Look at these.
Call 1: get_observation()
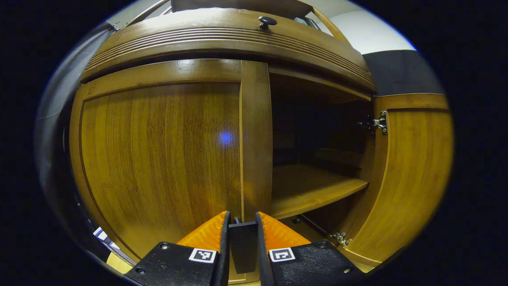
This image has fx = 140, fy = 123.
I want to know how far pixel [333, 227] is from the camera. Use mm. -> 325 mm
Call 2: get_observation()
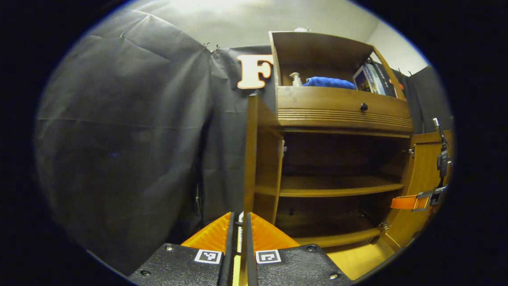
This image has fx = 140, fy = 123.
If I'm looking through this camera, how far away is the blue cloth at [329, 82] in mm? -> 394 mm
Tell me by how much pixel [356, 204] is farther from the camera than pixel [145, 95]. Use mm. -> 276 mm
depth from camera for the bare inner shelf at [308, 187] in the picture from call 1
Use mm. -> 261 mm
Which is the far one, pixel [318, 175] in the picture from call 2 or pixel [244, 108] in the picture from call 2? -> pixel [244, 108] in the picture from call 2
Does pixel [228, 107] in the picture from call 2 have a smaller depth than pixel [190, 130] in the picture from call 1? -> no
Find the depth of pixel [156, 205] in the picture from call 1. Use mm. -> 114 mm
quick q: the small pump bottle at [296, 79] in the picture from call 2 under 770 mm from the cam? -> yes
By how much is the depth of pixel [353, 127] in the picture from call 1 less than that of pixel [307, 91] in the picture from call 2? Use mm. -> 104 mm
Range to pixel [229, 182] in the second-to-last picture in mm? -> 142 mm
